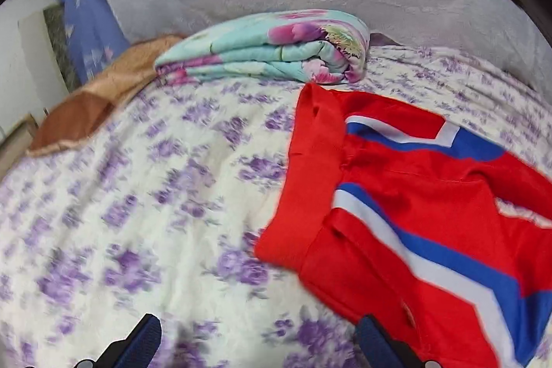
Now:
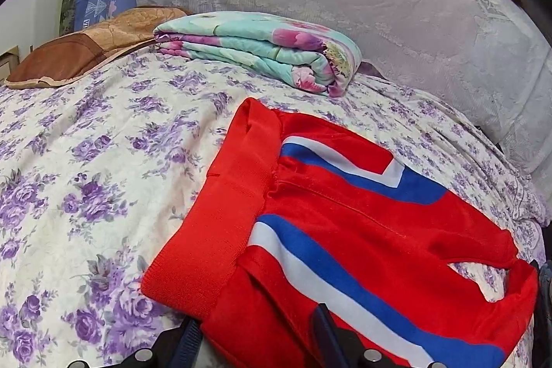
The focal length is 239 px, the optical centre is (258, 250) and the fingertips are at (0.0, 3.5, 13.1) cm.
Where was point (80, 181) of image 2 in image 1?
[114, 253]
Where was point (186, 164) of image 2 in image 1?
[205, 216]
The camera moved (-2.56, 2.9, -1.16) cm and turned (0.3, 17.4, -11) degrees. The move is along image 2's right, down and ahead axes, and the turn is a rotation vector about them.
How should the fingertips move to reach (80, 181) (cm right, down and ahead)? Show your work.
Match in image 1: (114, 253)
Lens distortion: too large to triangulate
Depth ≈ 14.8 cm
Right of the camera ≈ -14.4 cm
Down from the camera ≈ -5.6 cm
From the fingertips = (right, down, depth) − fingertips = (-14.4, -5.6, 14.8) − (0.0, 3.5, 13.1) = (-14.4, -9.1, 1.7) cm
Between the fingers? no
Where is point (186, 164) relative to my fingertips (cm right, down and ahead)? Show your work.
Match in image 1: (205, 216)
Lens distortion: too large to triangulate
Depth ≈ 17.6 cm
Right of the camera ≈ -5.8 cm
Down from the camera ≈ -6.9 cm
From the fingertips = (right, down, depth) − fingertips = (-5.8, -6.9, 17.6) − (0.0, 3.5, 13.1) = (-5.8, -10.4, 4.5) cm
Between the fingers? no
